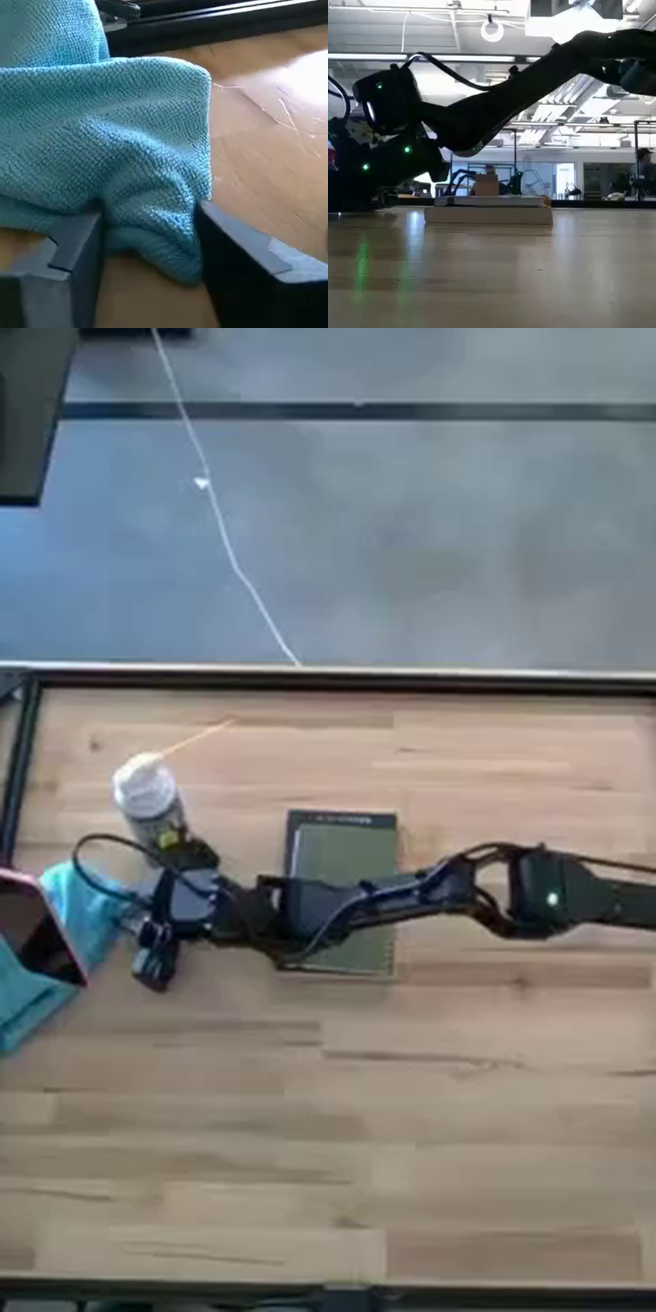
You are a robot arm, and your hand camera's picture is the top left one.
How far is the microfiber cloth seen at (26, 137) from the end effector fingertips? Give it in cm. Roughly is fine. 6
